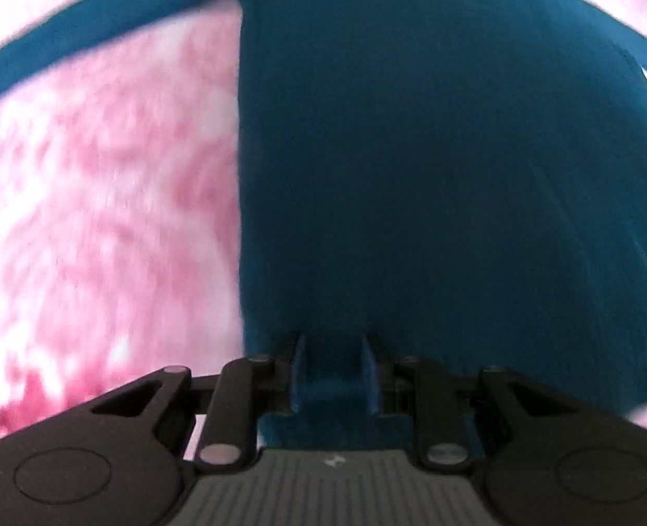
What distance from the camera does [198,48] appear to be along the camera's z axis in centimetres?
25.1

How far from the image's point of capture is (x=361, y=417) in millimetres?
152

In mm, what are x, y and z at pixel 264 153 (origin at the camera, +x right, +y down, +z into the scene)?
(-33, -61, 210)

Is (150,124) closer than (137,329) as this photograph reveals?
No

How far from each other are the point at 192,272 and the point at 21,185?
5.62 inches

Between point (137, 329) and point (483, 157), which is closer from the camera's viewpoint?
point (137, 329)

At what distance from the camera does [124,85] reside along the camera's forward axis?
0.232m

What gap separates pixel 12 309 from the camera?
160 mm

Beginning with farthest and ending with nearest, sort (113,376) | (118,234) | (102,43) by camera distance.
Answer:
(102,43)
(118,234)
(113,376)

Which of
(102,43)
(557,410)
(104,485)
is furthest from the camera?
(102,43)

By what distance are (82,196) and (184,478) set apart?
0.193 meters

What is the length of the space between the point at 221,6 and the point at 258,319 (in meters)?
0.270

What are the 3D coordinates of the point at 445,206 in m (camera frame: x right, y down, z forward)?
(0.068, -0.031, 0.208)

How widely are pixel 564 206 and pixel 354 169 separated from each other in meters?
0.138

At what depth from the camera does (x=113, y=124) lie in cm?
21.5

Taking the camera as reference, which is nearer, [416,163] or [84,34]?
[416,163]

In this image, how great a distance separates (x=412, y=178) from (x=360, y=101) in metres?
0.062

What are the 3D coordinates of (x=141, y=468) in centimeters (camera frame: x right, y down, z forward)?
(-3.2, 3.6, 5.6)

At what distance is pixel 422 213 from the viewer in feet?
0.674

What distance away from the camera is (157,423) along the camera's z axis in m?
0.070

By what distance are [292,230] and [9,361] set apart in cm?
16.9

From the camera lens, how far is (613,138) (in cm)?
24.7

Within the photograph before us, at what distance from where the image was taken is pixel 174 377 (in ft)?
0.295
